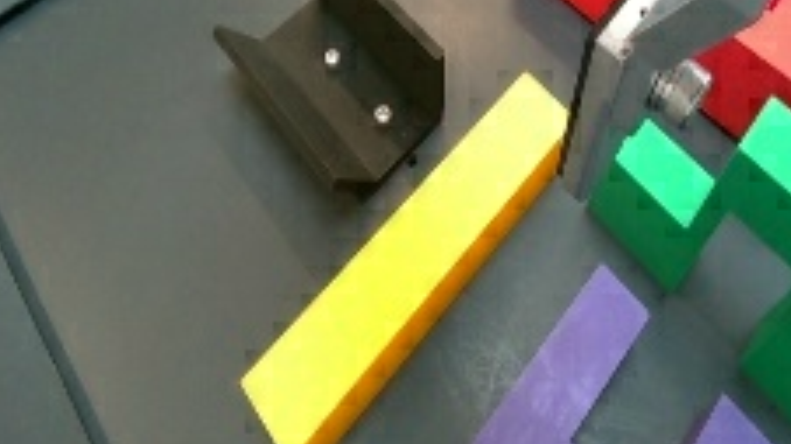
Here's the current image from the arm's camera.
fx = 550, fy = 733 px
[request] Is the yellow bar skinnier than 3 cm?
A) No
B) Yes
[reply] A
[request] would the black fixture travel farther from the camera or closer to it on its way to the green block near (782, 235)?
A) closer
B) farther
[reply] A
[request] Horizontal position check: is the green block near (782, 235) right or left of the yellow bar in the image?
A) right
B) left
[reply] A
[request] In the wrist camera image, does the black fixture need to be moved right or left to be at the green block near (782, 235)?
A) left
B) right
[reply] B
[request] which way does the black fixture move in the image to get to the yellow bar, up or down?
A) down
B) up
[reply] A
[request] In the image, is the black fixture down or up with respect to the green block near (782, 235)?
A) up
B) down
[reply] A
